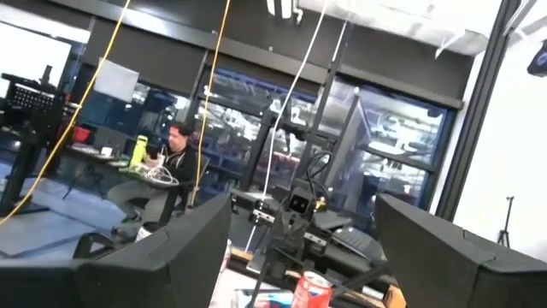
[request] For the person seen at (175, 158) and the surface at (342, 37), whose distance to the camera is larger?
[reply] The surface at (342, 37).
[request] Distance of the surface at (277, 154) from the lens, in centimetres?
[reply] About 294.8 cm.
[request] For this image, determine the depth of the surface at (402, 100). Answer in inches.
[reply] About 126.6 in.
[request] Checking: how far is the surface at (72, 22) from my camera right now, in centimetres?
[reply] About 343.5 cm.
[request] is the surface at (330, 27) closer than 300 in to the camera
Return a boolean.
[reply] True
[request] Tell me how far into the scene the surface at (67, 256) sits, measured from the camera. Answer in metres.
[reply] About 2.050 m.
